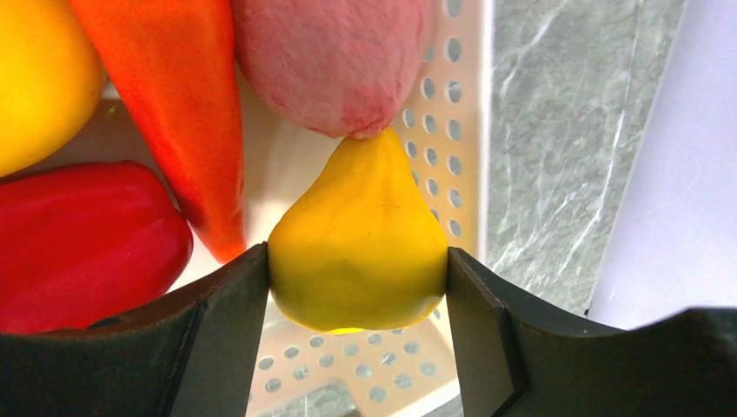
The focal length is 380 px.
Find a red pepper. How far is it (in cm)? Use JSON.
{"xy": [96, 234], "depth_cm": 11.7}
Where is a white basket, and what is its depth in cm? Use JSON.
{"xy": [395, 373], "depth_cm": 19.7}
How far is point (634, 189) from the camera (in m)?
0.378
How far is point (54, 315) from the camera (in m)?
0.110
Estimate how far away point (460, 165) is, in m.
0.153
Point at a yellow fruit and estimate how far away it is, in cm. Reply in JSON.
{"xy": [356, 245], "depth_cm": 12.7}
